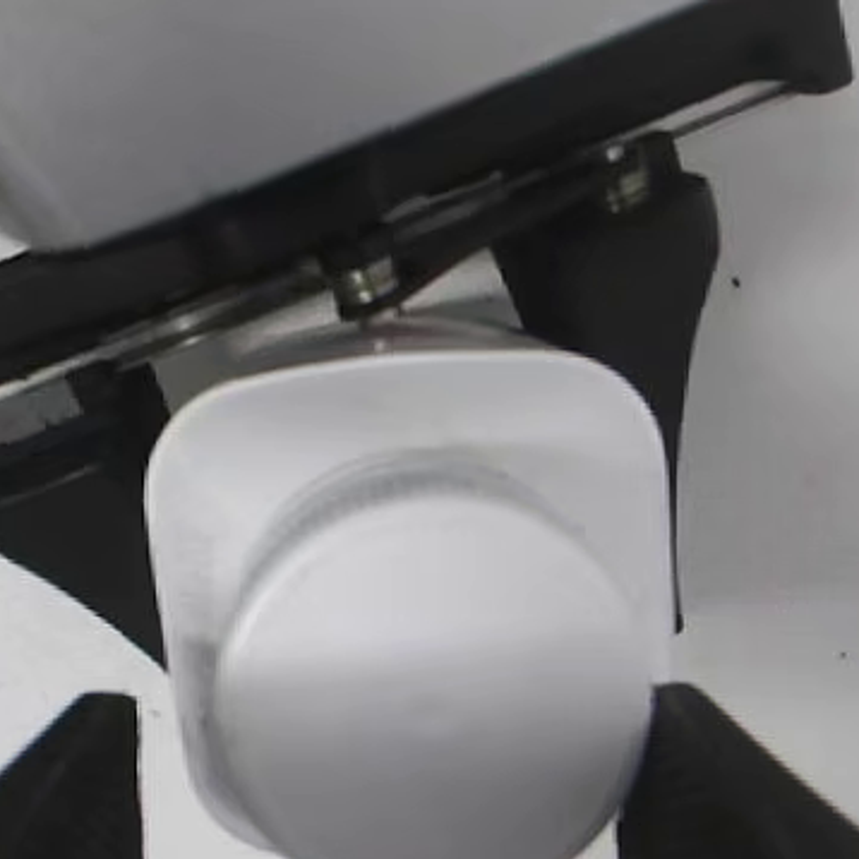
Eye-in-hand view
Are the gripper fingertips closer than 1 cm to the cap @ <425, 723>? No
